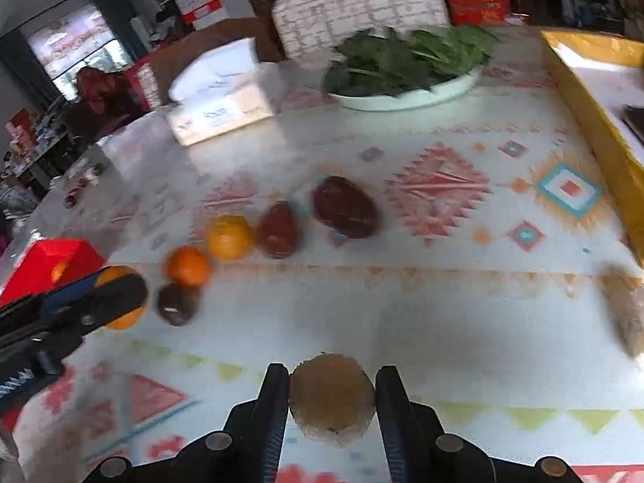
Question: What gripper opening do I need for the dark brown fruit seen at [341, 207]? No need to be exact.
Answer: Approximately 3 centimetres

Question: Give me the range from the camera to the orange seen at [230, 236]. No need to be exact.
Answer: Approximately 22 centimetres

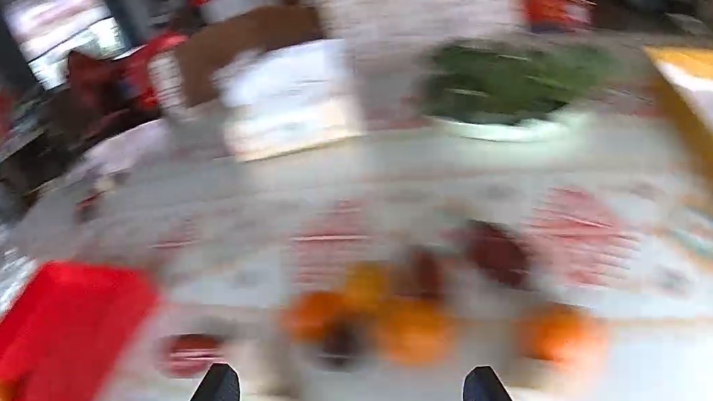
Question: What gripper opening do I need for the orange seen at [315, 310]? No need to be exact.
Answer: Approximately 4 centimetres

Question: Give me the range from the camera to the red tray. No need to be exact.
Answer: Approximately 35 centimetres

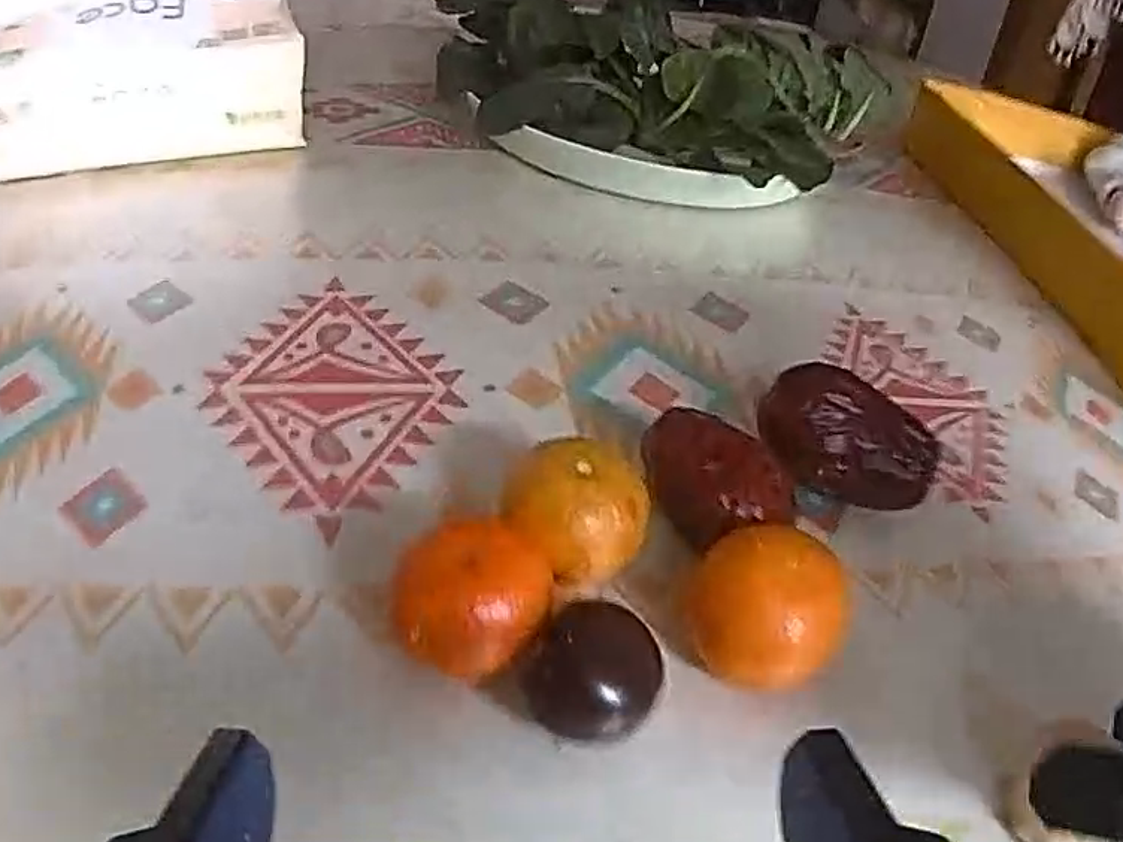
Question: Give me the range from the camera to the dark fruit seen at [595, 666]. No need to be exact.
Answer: Approximately 17 centimetres

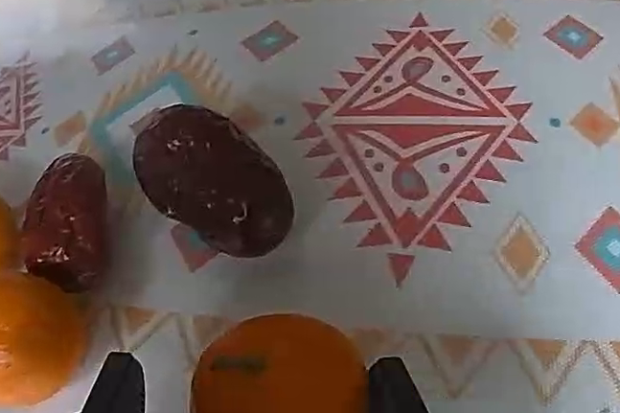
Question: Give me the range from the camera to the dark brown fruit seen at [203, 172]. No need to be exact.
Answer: Approximately 14 centimetres

